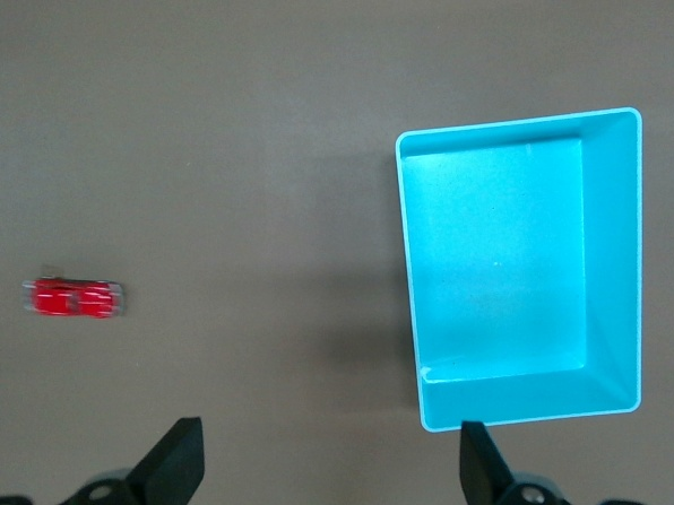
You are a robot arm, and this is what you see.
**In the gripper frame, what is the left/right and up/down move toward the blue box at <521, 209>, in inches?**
The gripper should go 8.1 in right and 3.7 in up.

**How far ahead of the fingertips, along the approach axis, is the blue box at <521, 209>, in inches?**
15.0 in in the pointing direction.

